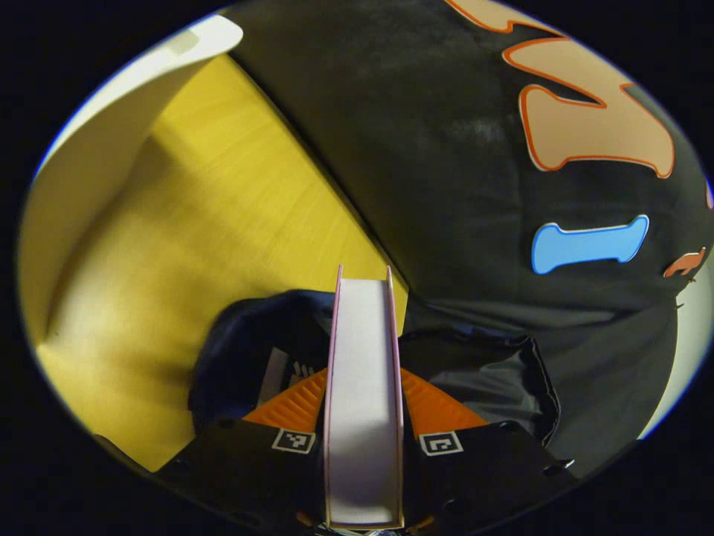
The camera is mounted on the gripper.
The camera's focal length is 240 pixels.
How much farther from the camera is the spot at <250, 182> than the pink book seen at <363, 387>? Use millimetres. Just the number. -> 156
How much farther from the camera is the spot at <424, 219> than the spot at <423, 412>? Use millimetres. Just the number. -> 253
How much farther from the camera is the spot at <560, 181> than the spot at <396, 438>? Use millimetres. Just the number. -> 118
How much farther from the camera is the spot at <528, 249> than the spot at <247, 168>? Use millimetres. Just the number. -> 66
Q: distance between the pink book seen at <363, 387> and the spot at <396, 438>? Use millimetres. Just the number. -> 34
